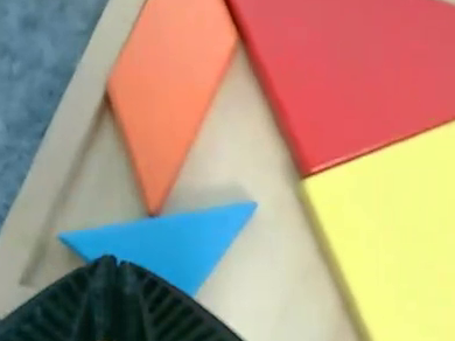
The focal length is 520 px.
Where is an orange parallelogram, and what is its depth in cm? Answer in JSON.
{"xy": [170, 70], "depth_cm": 12.9}
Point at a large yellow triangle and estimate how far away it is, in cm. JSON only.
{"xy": [418, 268], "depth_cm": 11.4}
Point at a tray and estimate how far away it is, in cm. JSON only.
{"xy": [81, 115], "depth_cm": 13.2}
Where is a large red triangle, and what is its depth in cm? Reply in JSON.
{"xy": [361, 44], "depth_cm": 12.2}
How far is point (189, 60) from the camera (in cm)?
12.8
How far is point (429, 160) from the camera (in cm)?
11.7
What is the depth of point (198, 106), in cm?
12.6
